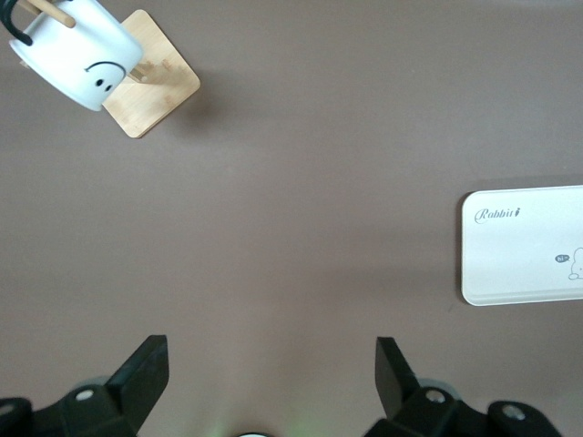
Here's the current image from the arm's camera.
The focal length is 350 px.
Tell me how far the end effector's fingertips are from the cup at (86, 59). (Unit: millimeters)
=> Roughly 327mm
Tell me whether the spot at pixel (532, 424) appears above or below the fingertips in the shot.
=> Below
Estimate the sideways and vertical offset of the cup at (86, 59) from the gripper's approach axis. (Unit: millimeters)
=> 185mm left, then 200mm up
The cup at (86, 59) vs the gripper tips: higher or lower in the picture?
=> Higher
